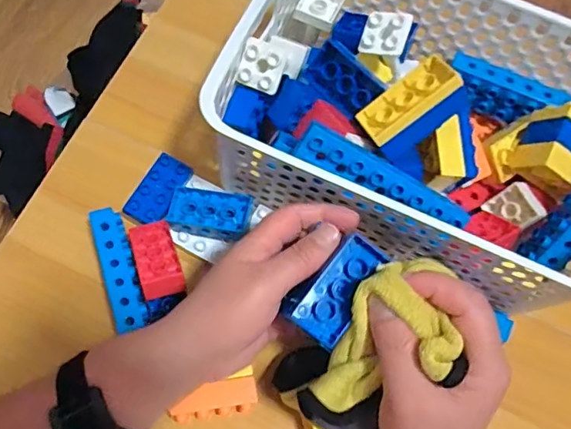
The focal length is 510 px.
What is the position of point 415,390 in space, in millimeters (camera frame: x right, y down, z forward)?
(69, 97, 280)

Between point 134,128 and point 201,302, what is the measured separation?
9.51 inches

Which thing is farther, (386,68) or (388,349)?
(386,68)

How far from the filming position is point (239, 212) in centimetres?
40.6

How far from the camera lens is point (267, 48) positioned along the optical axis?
38.3cm

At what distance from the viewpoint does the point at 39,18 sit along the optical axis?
3.671 ft

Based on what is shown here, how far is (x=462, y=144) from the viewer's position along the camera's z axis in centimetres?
40.0

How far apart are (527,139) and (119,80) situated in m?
0.355

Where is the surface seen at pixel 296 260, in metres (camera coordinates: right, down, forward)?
(0.005, 0.029, 0.309)

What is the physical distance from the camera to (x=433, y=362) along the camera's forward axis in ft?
0.887

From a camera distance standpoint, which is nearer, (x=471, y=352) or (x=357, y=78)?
(x=471, y=352)

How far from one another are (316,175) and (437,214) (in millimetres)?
87

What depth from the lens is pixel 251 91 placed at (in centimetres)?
39.4

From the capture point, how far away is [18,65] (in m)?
1.063

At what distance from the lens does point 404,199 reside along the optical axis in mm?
366

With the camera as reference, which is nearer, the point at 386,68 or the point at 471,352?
the point at 471,352

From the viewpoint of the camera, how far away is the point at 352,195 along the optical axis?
0.368 metres

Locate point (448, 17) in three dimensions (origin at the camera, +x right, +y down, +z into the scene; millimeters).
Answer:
(126, -154, 459)

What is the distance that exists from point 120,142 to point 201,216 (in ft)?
0.424

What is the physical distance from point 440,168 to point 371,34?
114 mm

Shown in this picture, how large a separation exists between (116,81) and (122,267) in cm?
20.1
